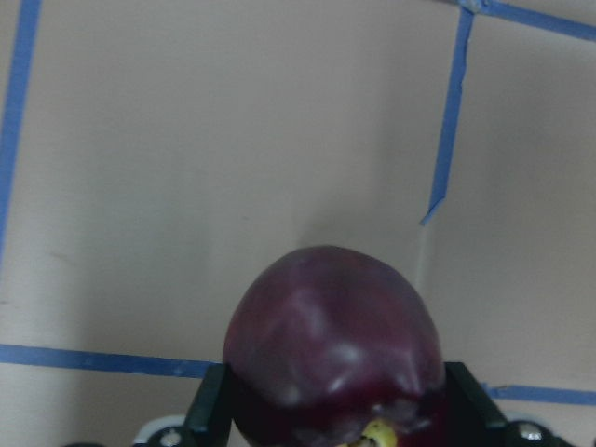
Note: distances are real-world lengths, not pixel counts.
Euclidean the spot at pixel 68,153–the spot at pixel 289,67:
13.0 cm.
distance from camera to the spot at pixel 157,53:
23.8 cm.
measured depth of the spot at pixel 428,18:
26.1 cm.
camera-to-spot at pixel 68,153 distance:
23.2 cm.
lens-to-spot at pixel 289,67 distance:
24.9 cm.
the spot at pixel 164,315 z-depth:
24.3 cm.
